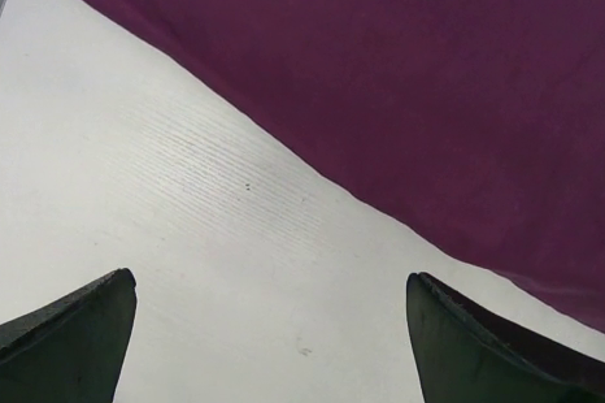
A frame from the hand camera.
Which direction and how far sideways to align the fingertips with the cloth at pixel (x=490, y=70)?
12.4 centimetres to the right
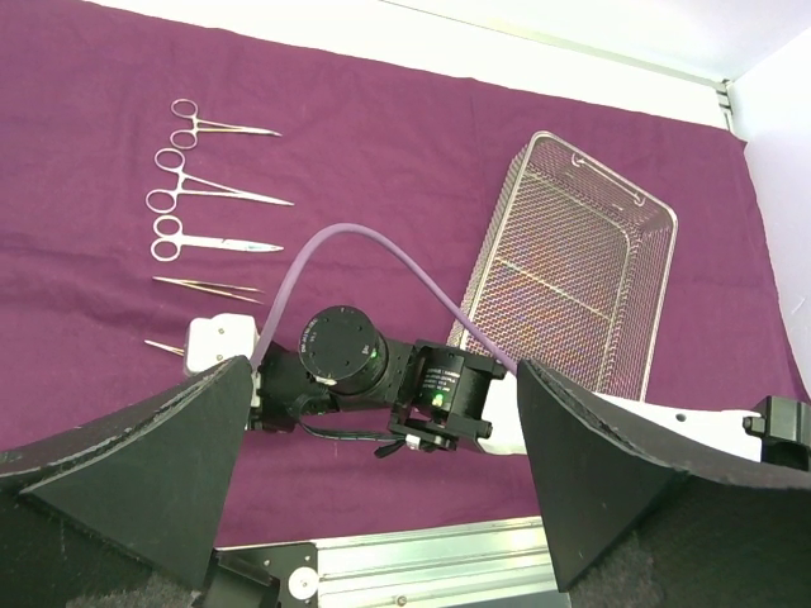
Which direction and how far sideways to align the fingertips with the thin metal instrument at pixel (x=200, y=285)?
21.4 centimetres to the left
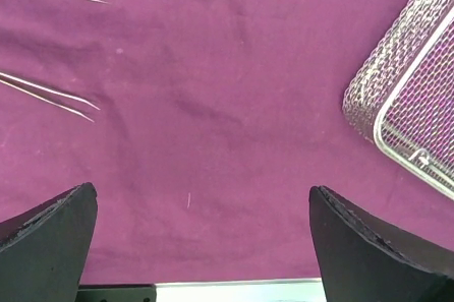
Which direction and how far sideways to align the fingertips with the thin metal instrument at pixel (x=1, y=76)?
15.3 centimetres to the left
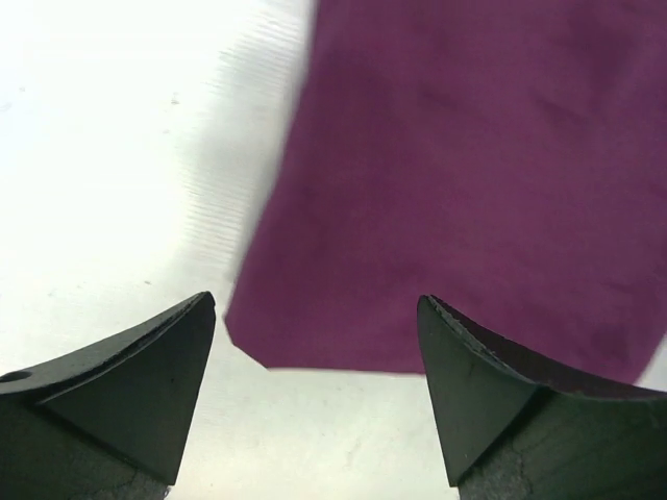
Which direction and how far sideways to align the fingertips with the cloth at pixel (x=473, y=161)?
10.6 centimetres to the right
